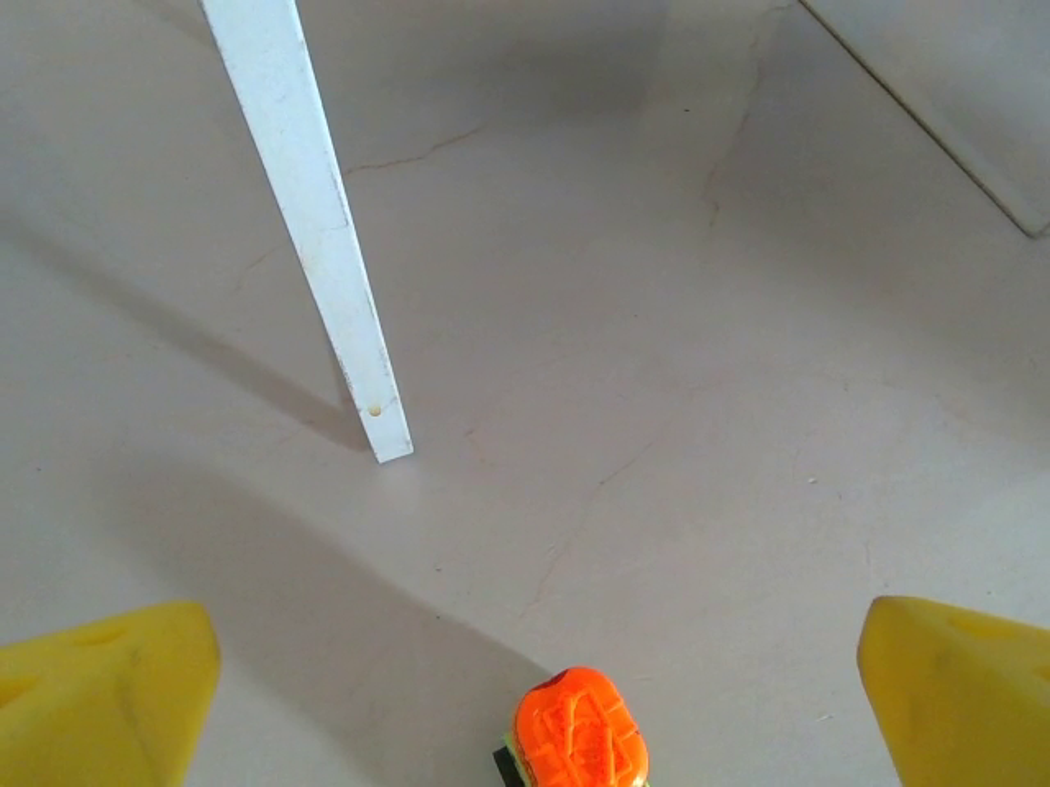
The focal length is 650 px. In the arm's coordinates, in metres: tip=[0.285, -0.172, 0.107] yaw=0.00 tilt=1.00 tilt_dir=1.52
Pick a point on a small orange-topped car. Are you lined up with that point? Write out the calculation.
Small orange-topped car: pixel (575, 736)
Spot straight below the gripper: (510, 703)
Error right in the picture ~ 0.012 m
Error up in the picture ~ -0.011 m
Picture right, in the arm's axes = (cos(yaw), sin(yaw)) = (cos(0.00), sin(0.00)) = (1.000, 0.000)
Picture up, in the arm's axes = (-sin(yaw), cos(yaw)) = (0.000, 1.000)
Move = error right * picture right + error up * picture up = 0.012 * (1.000, 0.000) + (-0.011) * (0.000, 1.000) = (0.012, -0.011) m
Target = tip + move = (0.285, -0.172) + (0.012, -0.011) = (0.297, -0.183) m
Length of the move = sqrt(0.012**2 + (-0.011)**2) = 0.016 m
Lined up (within 0.02 m)? 0.016 < 0.02, so yes
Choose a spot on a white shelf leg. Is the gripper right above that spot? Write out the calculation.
White shelf leg: pixel (256, 33)
Spot straight below the gripper: (510, 703)
Error right in the picture ~ -0.041 m
Error up in the picture ~ 0.067 m
Picture right, in the arm's axes = (cos(yaw), sin(yaw)) = (cos(0.00), sin(0.00)) = (1.000, 0.000)
Picture up, in the arm's axes = (-sin(yaw), cos(yaw)) = (0.000, 1.000)
Move = error right * picture right + error up * picture up = -0.041 * (1.000, 0.000) + 0.067 * (0.000, 1.000) = (-0.041, 0.067) m
Target = tip + move = (0.285, -0.172) + (-0.041, 0.067) = (0.244, -0.105) m
Length of the move = sqrt((-0.041)**2 + 0.067**2) = 0.079 m
Lined up (within 0.02 m)? 0.079 >= 0.02, so no
